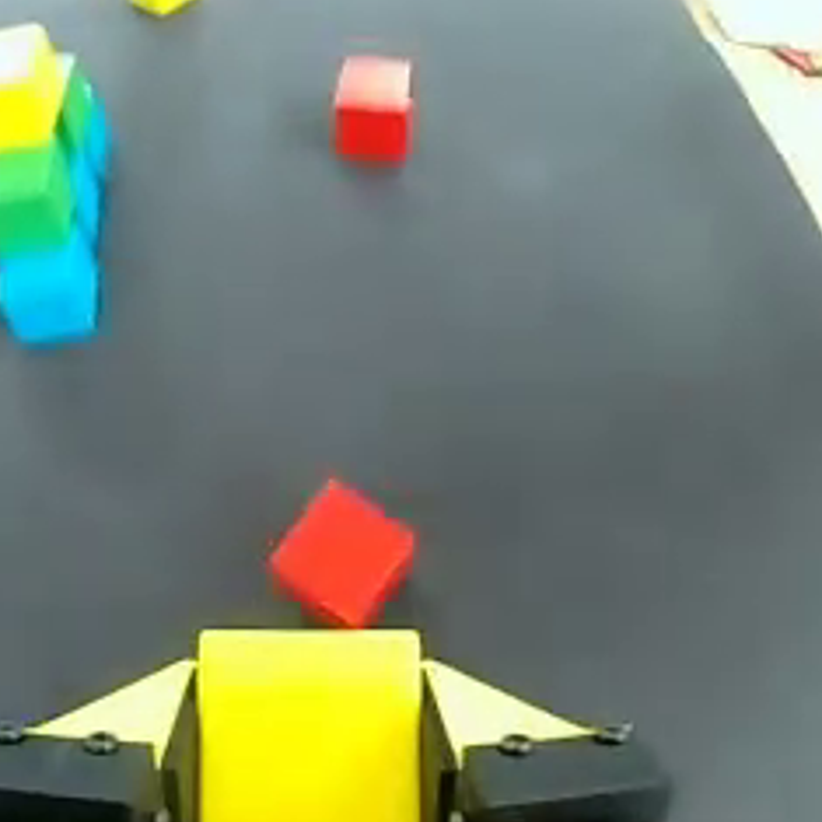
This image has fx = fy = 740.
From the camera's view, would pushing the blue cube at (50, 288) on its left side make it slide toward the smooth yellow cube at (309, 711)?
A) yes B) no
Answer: A
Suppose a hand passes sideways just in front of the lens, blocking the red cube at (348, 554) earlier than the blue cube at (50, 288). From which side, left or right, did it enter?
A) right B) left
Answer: A
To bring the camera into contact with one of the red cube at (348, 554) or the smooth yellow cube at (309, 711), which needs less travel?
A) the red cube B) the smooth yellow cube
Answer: B
